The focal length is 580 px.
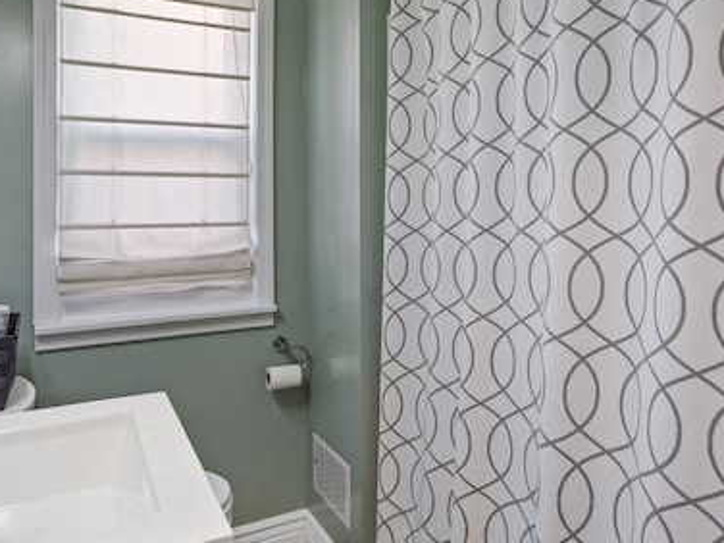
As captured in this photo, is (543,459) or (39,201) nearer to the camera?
(543,459)

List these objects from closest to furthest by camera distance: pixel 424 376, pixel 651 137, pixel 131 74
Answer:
pixel 651 137, pixel 424 376, pixel 131 74

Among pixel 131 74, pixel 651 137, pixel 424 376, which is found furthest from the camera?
pixel 131 74

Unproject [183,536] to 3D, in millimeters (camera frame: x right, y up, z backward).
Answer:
(-251, -378, -869)

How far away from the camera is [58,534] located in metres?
1.13

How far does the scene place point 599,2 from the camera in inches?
41.2

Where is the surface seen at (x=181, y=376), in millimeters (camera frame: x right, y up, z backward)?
(-625, -365, -2112)

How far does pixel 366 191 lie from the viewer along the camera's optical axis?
1.81m

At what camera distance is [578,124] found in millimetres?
1091

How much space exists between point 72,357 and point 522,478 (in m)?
1.47

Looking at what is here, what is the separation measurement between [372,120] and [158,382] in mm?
1164

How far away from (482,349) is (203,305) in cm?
113

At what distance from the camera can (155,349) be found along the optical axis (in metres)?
2.07

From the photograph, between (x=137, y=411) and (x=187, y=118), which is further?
(x=187, y=118)

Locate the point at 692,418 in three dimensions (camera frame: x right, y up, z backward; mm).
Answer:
(545, -241, -923)

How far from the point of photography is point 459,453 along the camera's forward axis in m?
1.47

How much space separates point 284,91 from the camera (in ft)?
7.14

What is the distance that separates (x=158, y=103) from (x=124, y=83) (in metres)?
0.12

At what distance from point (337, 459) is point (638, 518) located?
1.19 metres

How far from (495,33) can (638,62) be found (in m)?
0.42

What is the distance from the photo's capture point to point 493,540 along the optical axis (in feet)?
4.66

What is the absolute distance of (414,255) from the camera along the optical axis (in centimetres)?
167

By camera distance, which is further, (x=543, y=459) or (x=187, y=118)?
(x=187, y=118)
